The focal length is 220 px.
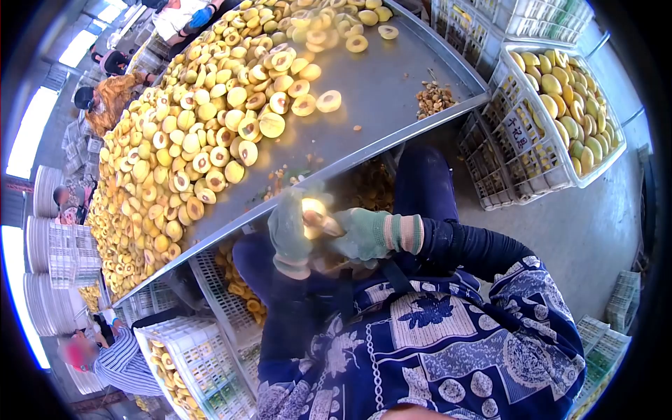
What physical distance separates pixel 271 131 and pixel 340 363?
1.627 feet

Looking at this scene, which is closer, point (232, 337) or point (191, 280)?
point (232, 337)

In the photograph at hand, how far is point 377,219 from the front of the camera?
0.280 meters

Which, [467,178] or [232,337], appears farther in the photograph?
[467,178]

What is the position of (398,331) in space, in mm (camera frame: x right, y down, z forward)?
(90, 159, 235)

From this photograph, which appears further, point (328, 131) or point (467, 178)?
point (467, 178)

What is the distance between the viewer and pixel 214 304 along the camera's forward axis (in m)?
0.700

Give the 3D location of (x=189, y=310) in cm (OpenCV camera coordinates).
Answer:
(-83.8, 61.3, 97.4)

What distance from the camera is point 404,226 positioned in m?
0.268

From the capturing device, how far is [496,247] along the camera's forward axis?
225mm

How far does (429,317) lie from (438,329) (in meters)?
0.032

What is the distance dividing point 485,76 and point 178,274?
1.494 metres

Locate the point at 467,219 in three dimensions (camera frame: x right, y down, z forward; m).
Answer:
(0.566, 0.046, 0.753)

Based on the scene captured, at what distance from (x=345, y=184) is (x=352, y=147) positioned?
25.0 cm

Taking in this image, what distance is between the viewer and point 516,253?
8.13 inches

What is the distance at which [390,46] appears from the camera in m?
0.466

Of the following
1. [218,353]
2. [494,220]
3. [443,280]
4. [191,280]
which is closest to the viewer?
[443,280]

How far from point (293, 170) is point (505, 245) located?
454 mm

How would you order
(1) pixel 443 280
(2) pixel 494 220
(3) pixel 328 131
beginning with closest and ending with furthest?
(1) pixel 443 280 → (3) pixel 328 131 → (2) pixel 494 220

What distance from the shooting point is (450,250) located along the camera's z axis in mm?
248

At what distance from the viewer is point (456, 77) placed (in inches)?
16.14

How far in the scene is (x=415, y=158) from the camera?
16.69 inches

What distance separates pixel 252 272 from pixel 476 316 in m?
0.443
